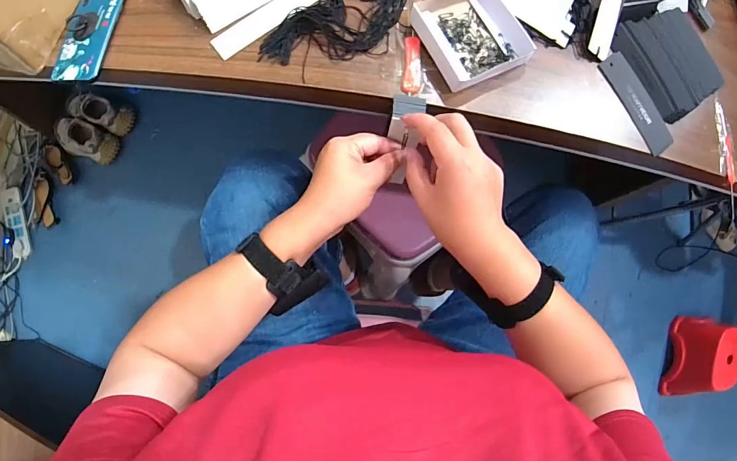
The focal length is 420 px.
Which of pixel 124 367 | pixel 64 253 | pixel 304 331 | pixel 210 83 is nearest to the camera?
pixel 124 367

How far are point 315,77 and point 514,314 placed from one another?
11.65 inches

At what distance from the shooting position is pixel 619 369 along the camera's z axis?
1.150 feet

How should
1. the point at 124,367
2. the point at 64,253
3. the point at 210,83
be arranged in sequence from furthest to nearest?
the point at 64,253 → the point at 210,83 → the point at 124,367

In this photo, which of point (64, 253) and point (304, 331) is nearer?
point (304, 331)

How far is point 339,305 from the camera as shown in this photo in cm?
56.4

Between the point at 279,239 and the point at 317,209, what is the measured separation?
43mm

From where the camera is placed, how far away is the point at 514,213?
591mm

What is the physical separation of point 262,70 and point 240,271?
0.202m

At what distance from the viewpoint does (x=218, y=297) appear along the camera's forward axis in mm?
354

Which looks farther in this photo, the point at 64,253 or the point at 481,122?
the point at 64,253

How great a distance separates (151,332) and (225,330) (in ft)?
0.220

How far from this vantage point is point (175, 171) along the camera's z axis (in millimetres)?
1130

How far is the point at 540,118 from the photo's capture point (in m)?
0.410

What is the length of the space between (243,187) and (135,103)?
87.4 centimetres

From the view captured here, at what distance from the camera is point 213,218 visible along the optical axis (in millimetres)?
526

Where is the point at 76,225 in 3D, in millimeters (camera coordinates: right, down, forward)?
(-905, 9, 1092)

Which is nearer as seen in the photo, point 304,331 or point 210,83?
point 210,83

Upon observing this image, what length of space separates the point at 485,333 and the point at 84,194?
1210mm

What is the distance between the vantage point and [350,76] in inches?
15.78

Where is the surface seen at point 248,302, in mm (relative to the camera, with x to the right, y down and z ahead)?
(-107, 66, 368)

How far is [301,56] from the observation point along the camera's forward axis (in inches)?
15.68

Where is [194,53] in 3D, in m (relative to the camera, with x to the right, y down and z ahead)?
(-0.181, -0.188, 0.391)
